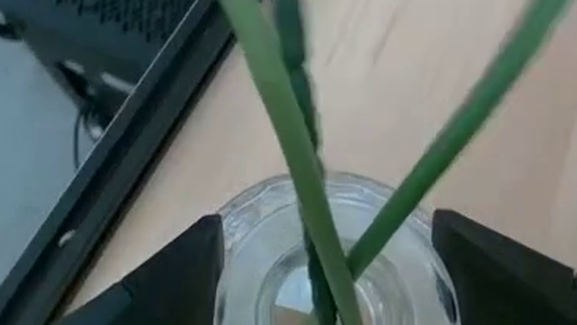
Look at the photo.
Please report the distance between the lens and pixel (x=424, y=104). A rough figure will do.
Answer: Around 23 cm.
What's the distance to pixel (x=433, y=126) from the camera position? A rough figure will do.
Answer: Around 23 cm.
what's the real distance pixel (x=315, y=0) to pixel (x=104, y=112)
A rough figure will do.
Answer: Around 58 cm.
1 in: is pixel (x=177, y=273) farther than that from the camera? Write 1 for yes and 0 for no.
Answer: 1
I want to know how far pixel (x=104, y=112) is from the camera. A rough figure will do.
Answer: Around 75 cm.
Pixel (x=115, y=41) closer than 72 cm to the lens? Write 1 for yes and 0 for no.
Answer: 1
